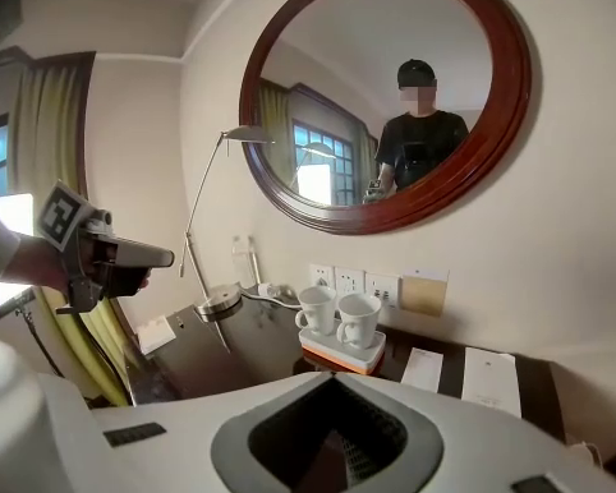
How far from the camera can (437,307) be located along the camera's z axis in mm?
362

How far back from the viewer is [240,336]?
49.8cm

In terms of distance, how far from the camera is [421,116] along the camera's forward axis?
0.305 metres

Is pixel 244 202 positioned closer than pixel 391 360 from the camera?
No

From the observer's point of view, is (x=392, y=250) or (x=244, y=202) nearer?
(x=392, y=250)

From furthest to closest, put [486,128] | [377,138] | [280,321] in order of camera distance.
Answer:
[280,321] > [377,138] > [486,128]

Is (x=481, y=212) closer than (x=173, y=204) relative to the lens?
Yes

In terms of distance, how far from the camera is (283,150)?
1.838 feet

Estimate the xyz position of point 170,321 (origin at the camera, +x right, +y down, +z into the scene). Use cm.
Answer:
(-51.4, 25.5, 61.1)

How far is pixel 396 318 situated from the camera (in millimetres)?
436

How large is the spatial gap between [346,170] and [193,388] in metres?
0.603

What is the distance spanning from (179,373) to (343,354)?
0.402 m

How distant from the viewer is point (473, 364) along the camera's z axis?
0.848 ft

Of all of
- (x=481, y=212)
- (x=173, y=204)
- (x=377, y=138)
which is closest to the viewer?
(x=481, y=212)

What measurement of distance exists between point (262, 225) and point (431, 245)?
1.844ft

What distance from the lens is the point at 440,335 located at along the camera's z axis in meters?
0.365

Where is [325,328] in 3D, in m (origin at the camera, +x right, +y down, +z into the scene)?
(0.035, 0.179, 0.392)

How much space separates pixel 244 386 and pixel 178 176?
50.26 inches

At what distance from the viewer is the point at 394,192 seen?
0.371 metres

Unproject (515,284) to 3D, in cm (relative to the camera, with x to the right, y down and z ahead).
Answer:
(40.2, 5.9, 24.2)

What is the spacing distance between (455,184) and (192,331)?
78.6 cm

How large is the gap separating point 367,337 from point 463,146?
40.1 centimetres

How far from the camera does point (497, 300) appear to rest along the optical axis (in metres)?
0.270
